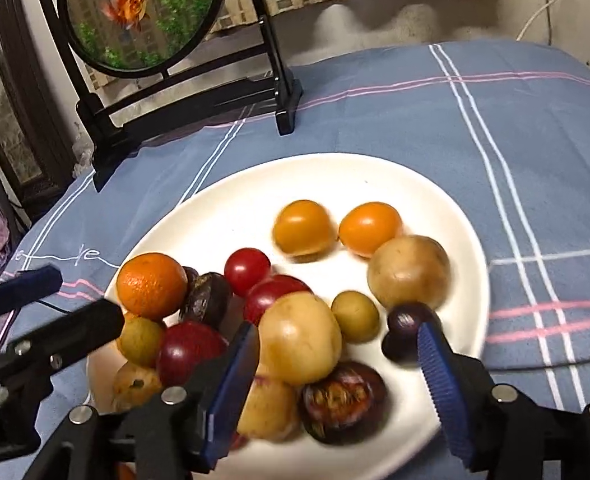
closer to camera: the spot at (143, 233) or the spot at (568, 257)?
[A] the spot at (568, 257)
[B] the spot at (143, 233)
A
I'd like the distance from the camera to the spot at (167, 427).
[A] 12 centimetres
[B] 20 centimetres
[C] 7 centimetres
C
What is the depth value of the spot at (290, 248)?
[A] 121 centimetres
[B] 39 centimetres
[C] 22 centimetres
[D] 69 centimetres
C
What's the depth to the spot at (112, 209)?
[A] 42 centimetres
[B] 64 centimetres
A
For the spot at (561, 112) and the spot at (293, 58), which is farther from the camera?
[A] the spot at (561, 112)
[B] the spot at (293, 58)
B
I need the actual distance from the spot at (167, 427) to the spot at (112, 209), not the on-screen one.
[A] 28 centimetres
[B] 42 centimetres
B
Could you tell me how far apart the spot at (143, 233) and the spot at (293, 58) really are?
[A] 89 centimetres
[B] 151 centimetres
A
